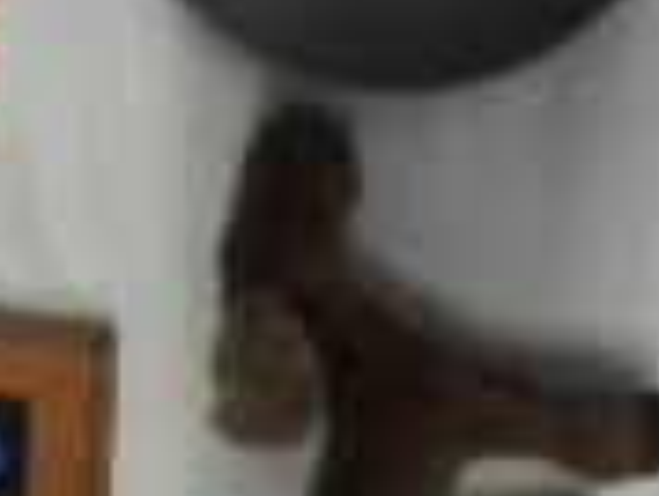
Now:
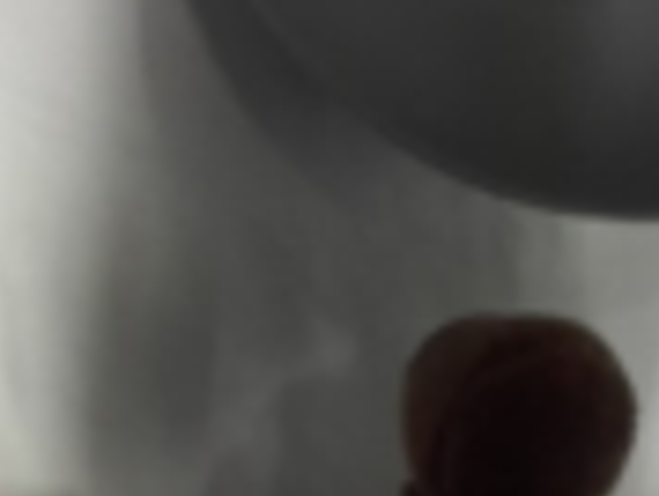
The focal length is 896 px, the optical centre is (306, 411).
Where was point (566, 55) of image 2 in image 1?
out of view
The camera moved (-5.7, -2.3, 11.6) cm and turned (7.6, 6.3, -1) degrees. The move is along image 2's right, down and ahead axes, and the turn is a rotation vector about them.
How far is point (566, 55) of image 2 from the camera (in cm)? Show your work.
Match in image 1: out of view, so can't triangulate
Depth ≈ 20.1 cm
